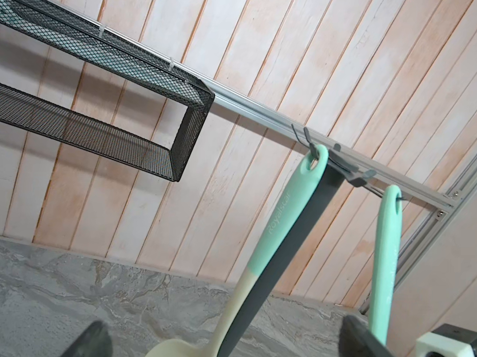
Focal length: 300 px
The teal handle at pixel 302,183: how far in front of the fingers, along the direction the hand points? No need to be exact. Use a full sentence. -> Moving straight along its axis, the tool tip reaches the level of the teal handle at pixel 302,183 after 0.12 m.
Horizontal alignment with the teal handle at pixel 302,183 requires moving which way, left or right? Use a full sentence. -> From the hand's current position, the teal handle at pixel 302,183 is to the right.
